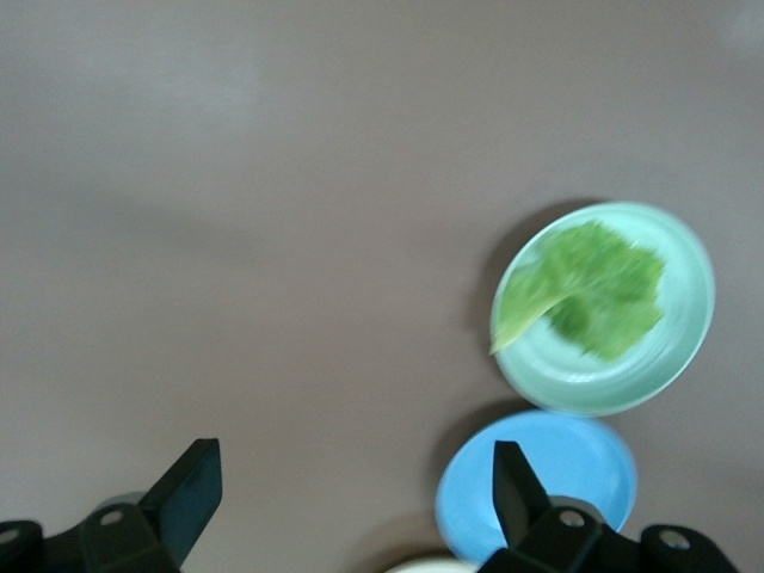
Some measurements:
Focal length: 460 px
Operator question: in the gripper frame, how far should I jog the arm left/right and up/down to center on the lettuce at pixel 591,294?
19.2 centimetres to the right / 3.8 centimetres up
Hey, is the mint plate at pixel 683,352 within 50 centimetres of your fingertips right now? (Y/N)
Y
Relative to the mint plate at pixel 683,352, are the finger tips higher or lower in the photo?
lower
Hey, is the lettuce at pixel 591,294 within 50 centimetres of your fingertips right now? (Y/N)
Y
